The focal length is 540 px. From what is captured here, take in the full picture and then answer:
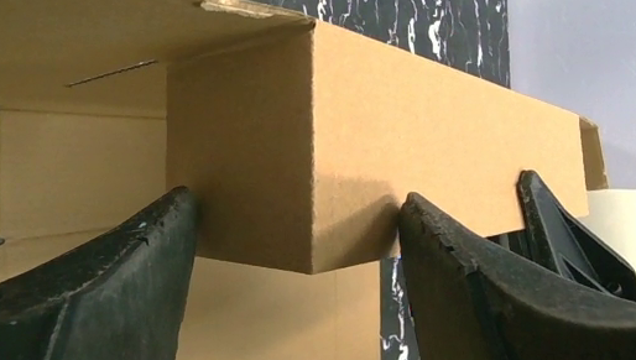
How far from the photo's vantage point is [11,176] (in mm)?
237

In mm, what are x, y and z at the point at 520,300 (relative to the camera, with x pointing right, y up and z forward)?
(29, -17, 78)

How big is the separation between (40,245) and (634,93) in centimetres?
73.3

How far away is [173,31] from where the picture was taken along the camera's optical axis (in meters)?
0.123

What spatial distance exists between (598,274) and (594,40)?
0.585m

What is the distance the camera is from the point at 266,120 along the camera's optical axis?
134 millimetres

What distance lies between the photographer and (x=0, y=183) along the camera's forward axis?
23.3 centimetres

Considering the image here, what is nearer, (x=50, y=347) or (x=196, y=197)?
(x=50, y=347)

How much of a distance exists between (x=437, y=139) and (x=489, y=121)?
0.046 metres

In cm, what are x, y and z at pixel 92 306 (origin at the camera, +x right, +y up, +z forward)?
(-3.4, -1.9, 8.0)

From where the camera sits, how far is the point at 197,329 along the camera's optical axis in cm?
32.4

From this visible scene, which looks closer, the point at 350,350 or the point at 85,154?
the point at 85,154

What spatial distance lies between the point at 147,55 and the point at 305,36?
0.048 meters

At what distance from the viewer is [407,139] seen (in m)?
0.159

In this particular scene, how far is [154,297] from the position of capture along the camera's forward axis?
112 mm

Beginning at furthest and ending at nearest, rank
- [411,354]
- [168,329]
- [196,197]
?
1. [411,354]
2. [196,197]
3. [168,329]

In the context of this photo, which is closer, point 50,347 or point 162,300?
point 50,347

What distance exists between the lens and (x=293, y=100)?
0.129m

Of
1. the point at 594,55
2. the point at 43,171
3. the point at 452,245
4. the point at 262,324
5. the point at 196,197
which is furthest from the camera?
the point at 594,55

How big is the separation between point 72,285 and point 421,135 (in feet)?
0.369

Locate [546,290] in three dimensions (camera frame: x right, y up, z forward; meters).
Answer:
(0.035, -0.017, 0.084)

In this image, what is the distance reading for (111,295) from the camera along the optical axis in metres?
0.088

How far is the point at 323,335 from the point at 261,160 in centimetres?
31.5
